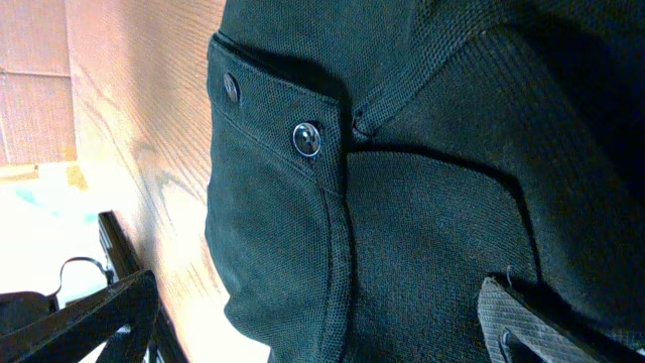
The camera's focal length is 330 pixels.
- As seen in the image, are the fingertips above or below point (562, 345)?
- Above
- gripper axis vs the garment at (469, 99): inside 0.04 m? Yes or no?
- No
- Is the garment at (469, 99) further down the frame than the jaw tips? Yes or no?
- No
